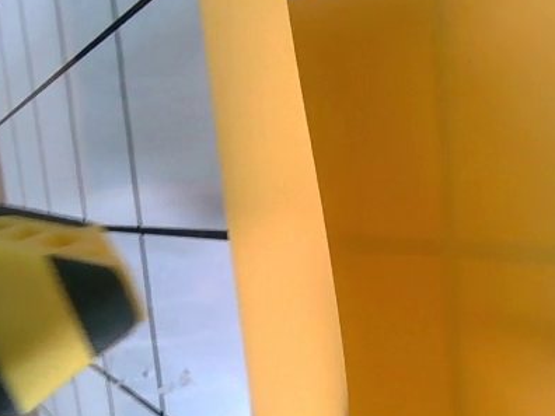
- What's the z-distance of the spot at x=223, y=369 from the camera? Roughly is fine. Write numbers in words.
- twenty-three centimetres
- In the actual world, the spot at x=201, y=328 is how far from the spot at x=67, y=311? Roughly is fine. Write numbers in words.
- ten centimetres
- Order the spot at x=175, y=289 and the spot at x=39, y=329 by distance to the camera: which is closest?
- the spot at x=39, y=329
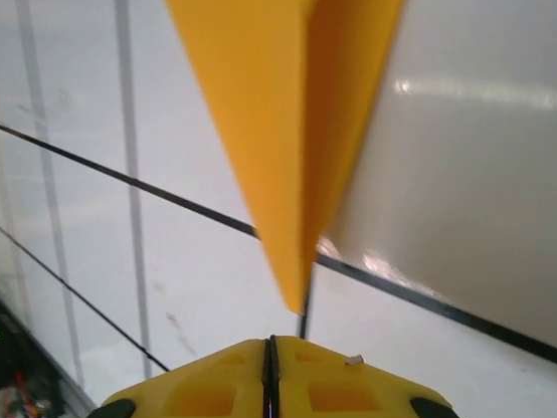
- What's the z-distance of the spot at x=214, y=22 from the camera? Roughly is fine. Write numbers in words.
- twelve centimetres
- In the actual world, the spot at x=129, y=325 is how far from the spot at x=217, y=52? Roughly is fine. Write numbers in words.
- seventeen centimetres
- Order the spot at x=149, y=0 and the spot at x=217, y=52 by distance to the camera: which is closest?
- the spot at x=217, y=52
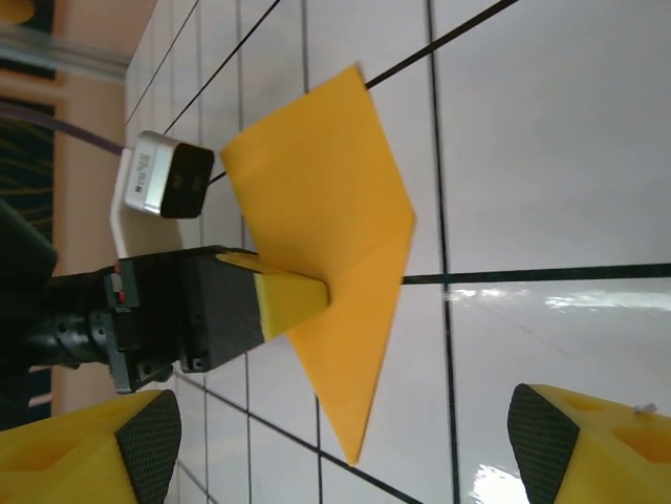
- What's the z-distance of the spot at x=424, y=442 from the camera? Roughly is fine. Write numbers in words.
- eighteen centimetres
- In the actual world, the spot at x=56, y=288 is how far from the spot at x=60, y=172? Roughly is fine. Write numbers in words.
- sixty-one centimetres
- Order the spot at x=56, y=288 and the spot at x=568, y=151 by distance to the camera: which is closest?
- the spot at x=568, y=151
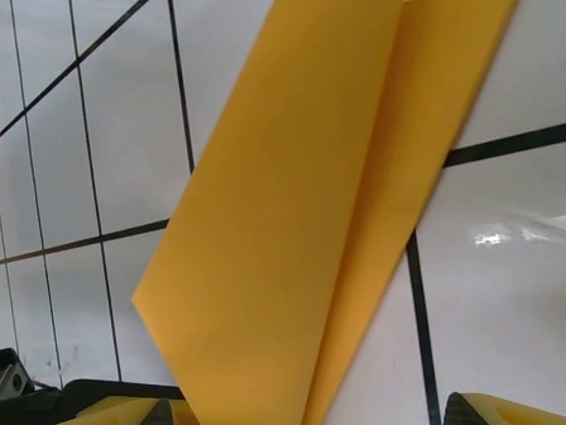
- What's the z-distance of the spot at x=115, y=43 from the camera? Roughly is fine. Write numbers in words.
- twenty-five centimetres
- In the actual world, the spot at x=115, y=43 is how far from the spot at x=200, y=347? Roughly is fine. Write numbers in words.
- eighteen centimetres
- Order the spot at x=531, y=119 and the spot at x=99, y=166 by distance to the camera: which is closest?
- the spot at x=531, y=119
